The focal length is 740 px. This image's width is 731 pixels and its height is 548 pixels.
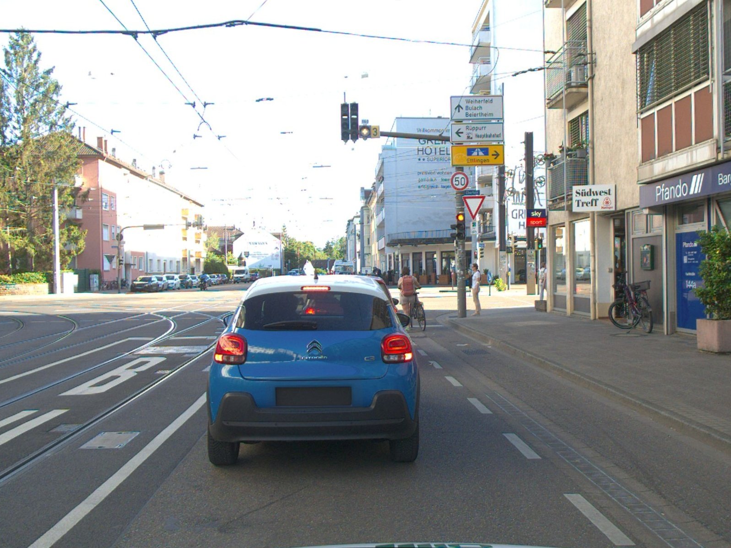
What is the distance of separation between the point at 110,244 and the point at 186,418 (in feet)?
224

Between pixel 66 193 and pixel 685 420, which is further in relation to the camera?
pixel 66 193

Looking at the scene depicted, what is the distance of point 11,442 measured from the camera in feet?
22.3

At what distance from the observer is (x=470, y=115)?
75.8 ft

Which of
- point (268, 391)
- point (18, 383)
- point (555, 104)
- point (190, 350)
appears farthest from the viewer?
point (555, 104)

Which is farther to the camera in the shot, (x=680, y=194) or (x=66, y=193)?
(x=66, y=193)

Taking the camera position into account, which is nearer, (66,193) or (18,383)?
(18,383)

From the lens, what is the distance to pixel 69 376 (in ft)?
37.3

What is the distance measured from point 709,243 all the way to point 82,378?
32.2 ft

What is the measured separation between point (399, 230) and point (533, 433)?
66959mm

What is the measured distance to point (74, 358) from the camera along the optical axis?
1354 cm

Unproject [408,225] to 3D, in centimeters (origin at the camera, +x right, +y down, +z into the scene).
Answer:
(434, -466, 7390)

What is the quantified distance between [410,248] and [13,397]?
65049 millimetres

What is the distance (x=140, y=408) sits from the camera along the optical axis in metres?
8.57

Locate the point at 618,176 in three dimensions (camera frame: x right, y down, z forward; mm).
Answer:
(5981, -2212, 17209)

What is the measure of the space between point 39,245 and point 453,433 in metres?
61.6

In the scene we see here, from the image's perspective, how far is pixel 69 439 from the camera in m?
7.13

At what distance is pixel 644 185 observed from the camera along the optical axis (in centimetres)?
1576

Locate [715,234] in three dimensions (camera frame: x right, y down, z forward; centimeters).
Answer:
(551, -59, 1139)

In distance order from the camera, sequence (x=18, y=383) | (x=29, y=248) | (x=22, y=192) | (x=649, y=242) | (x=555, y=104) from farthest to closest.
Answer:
(x=22, y=192), (x=29, y=248), (x=555, y=104), (x=649, y=242), (x=18, y=383)

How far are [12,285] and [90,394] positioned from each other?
178 ft

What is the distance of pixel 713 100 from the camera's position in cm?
1179

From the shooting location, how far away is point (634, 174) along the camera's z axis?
1629cm
